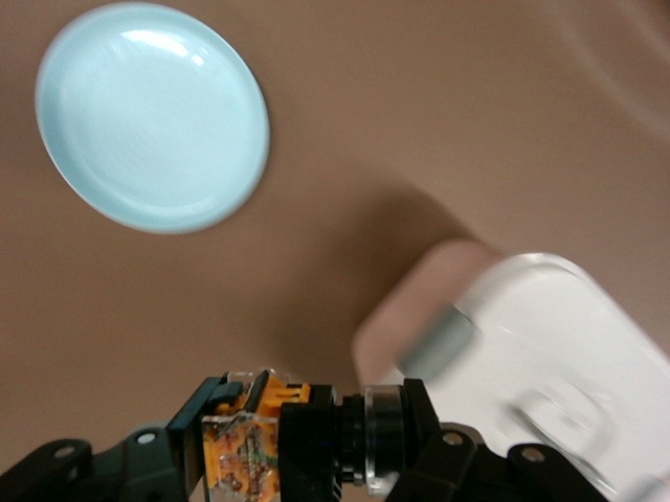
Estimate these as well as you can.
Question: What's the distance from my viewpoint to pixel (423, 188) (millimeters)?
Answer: Approximately 431 millimeters.

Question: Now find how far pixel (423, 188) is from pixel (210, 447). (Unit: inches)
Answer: Close to 14.1 inches.

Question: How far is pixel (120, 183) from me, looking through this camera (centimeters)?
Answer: It's about 37.1 centimeters away.

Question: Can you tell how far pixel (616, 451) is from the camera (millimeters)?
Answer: It's roughly 386 millimeters from the lens.

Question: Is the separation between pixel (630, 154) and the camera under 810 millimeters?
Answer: Yes

